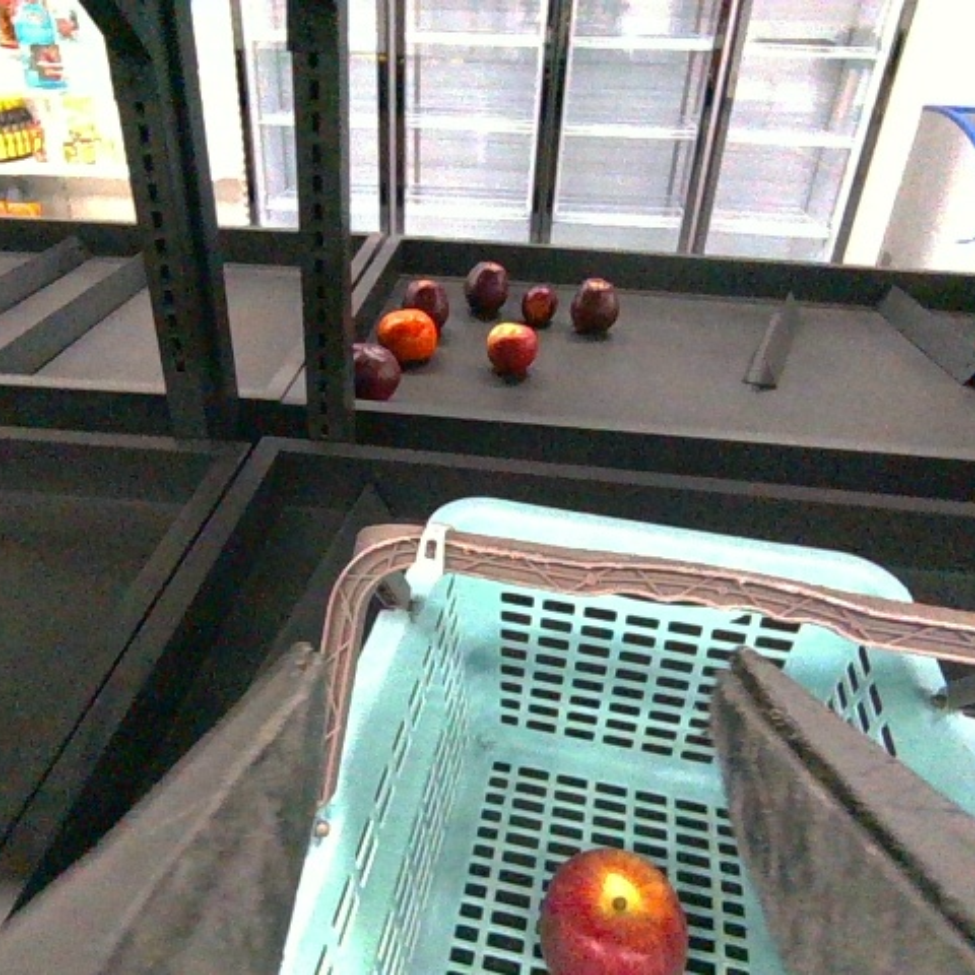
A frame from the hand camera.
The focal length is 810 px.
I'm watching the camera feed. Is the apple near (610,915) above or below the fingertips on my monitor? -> Below.
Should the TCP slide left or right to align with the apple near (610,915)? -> Right.
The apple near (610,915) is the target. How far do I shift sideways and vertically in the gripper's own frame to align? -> Right 7.8 cm, down 32.8 cm.
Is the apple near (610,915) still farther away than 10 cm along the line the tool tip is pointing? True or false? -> True.
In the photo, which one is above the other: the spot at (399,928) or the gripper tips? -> The gripper tips.
